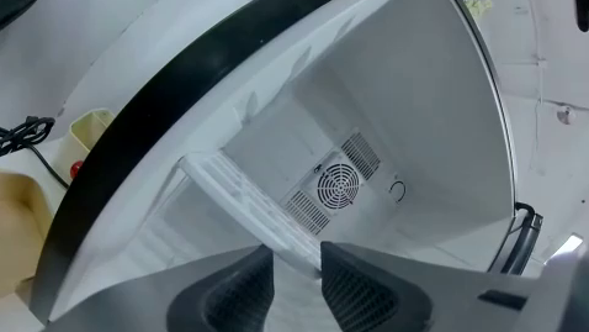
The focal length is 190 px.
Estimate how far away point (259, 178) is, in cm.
27.6
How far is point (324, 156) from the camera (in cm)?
29.9
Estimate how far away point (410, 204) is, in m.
0.346
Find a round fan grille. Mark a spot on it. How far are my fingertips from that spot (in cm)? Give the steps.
Where the fingertips would meet: at (307, 239), depth ≈ 11.0 cm
Round fan grille: at (335, 183), depth ≈ 30.5 cm
Ahead = object depth - fingertip depth = 30.5 - 11.0 = 19.5 cm
Right of the fingertips ≈ 6.1 cm
Down from the fingertips ≈ -0.5 cm
Straight-line distance = √(ahead² + right² + down²) = √(19.5² + 6.1² + (-0.5)²) = 20.4 cm
